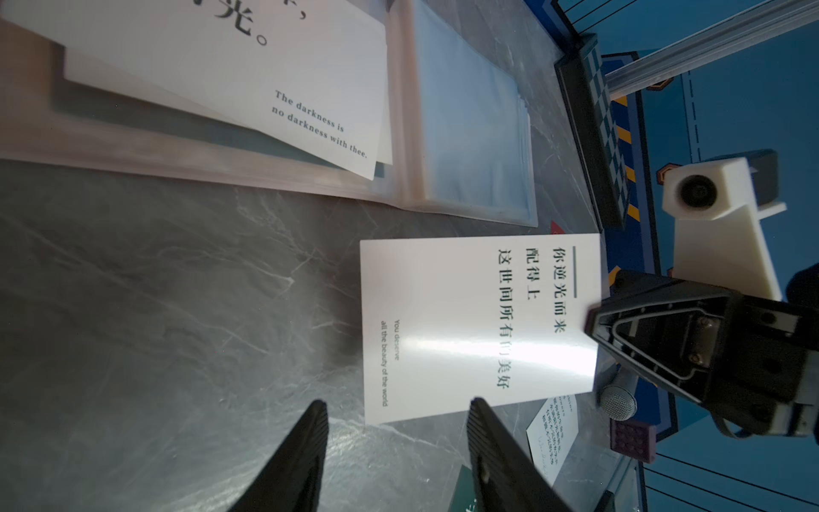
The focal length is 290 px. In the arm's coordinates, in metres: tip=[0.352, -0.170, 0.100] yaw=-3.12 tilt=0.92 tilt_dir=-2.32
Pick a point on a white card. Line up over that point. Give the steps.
White card: at (476, 308)
Where the gripper would land: (296, 368)
Offset right in the image ≈ 0.070 m
Offset up in the image ≈ 0.030 m
Image right, in the arm's axes = (cos(yaw), sin(yaw)) = (cos(-3.12), sin(-3.12)) = (-1.000, -0.022)
Image up, in the arm's axes = (-sin(yaw), cos(yaw)) = (0.022, -1.000)
Move = offset right × image right + offset up × image up = 0.070 × (-1.000, -0.022) + 0.030 × (0.022, -1.000) = (-0.069, -0.032) m
Target = tip + move = (0.352, -0.170) + (-0.069, -0.032) = (0.283, -0.202) m
Length of the move = √((-0.069)² + (-0.032)²) = 0.076 m
Lined up to begin with (within 0.02 m)? 0.076 ≥ 0.02, so no
